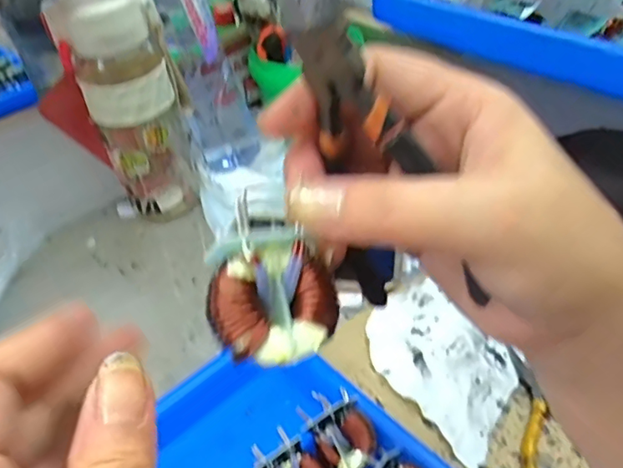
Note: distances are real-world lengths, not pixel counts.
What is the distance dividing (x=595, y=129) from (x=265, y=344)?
423 mm

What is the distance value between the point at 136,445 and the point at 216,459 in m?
0.26

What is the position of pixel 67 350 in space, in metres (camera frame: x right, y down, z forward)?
(-0.075, 0.036, 0.170)

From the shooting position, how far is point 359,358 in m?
0.43

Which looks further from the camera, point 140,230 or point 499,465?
point 140,230

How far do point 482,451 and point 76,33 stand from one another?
43.8cm

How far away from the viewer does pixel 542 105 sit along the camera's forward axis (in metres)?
0.51

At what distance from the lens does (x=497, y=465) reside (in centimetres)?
36.3

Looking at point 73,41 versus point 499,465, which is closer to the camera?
point 499,465

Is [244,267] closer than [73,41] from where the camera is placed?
Yes

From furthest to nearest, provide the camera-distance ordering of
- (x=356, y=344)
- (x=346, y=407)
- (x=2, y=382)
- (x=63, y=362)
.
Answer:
(x=356, y=344) → (x=346, y=407) → (x=63, y=362) → (x=2, y=382)

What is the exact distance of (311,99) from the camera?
0.564 feet

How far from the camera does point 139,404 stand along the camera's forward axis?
14.1 centimetres

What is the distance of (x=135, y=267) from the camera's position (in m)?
0.53

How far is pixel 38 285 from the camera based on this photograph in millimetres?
508

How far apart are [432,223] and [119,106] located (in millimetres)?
399

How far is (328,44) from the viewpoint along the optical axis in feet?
0.51

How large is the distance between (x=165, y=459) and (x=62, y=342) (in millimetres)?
229

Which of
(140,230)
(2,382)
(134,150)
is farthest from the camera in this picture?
(140,230)

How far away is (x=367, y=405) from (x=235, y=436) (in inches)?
3.72

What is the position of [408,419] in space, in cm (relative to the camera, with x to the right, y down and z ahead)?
(6.9, 13.0, 39.3)

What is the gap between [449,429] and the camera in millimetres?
385

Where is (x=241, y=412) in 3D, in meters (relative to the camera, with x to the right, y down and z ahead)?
(-0.049, 0.126, 0.395)
